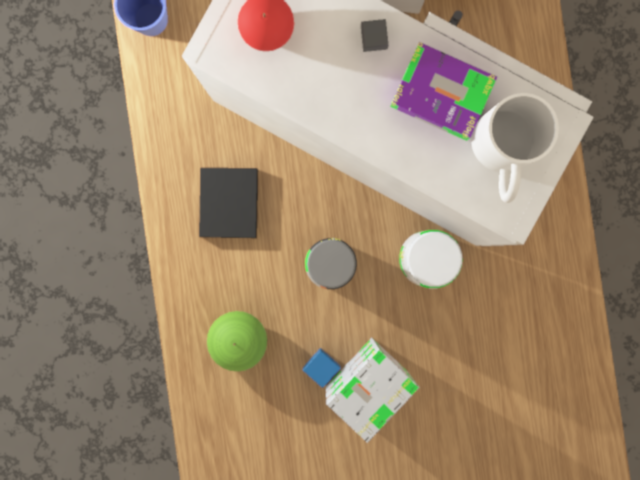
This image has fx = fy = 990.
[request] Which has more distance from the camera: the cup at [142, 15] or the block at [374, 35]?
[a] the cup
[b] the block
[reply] a
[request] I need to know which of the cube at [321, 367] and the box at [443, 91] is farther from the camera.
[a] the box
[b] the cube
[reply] b
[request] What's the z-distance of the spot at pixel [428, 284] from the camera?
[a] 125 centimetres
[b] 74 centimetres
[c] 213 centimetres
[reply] a
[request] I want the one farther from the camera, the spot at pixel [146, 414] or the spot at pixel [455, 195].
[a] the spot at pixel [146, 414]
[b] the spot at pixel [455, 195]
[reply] a
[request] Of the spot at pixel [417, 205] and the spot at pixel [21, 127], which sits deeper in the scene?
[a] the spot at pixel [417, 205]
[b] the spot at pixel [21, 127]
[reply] b
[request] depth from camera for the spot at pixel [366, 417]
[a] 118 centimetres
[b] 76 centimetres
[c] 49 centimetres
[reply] a
